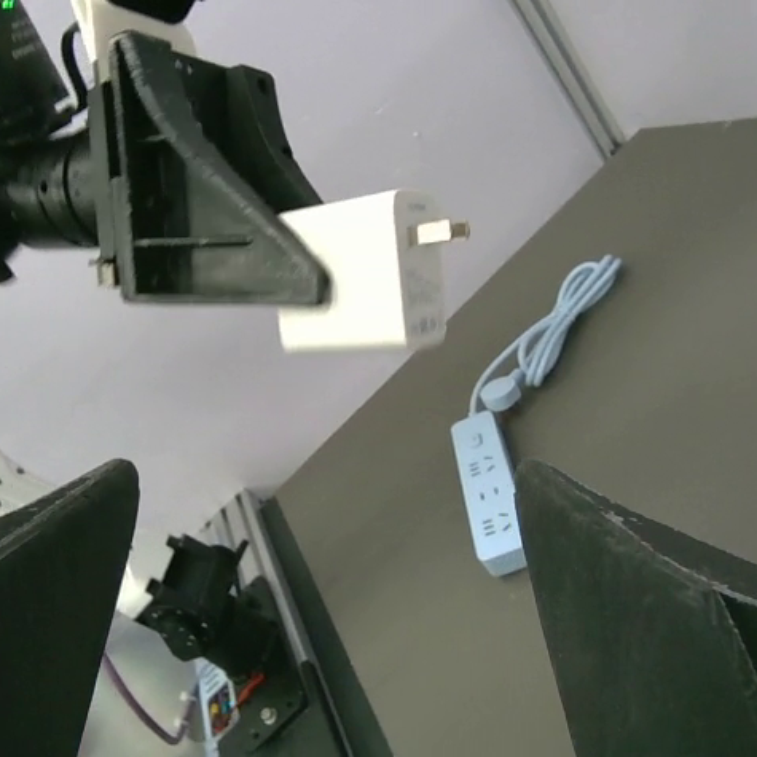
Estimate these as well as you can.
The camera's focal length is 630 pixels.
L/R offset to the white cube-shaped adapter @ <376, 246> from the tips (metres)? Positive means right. +0.015
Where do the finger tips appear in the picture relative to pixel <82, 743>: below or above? above
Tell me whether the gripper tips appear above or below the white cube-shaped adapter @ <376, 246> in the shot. below
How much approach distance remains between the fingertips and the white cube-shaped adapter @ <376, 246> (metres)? 0.087
